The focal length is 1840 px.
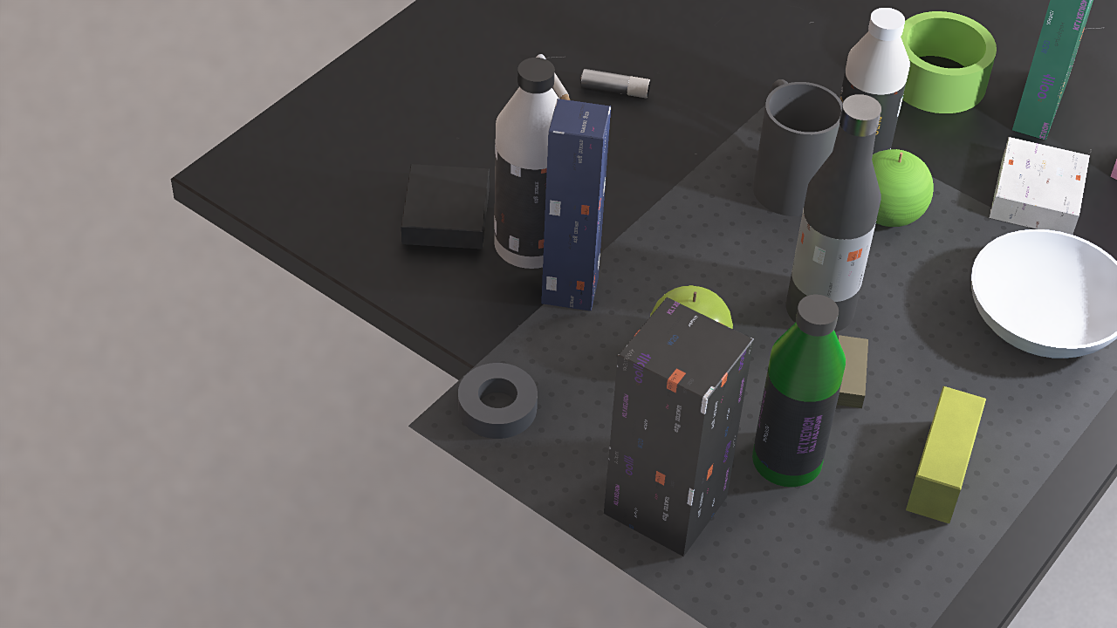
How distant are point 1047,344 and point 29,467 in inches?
57.08

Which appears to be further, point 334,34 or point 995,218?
point 334,34

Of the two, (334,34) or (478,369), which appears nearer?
(478,369)

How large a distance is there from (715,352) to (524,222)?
0.323 m

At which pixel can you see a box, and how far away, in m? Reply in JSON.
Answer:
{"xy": [675, 424], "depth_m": 1.309}

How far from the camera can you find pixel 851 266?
1514 millimetres

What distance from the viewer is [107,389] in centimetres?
253.0

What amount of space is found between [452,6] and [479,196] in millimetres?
300

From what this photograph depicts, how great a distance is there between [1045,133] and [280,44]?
160.8cm

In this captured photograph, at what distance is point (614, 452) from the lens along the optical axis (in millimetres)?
1375

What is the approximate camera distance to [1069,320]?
5.208 feet

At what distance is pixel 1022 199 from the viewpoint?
1.651m

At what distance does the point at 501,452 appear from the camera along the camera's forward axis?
1475 millimetres

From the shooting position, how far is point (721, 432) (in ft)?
4.414

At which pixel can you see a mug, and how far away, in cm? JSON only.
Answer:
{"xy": [794, 149], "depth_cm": 160.8}

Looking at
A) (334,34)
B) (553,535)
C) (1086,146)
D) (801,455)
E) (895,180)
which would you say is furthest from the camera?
(334,34)

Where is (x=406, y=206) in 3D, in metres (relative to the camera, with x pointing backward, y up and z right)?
(-1.626, 0.095, -0.135)

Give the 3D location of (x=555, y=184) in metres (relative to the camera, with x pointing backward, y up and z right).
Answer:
(-1.476, 0.104, -0.002)

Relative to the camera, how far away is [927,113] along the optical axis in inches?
69.61
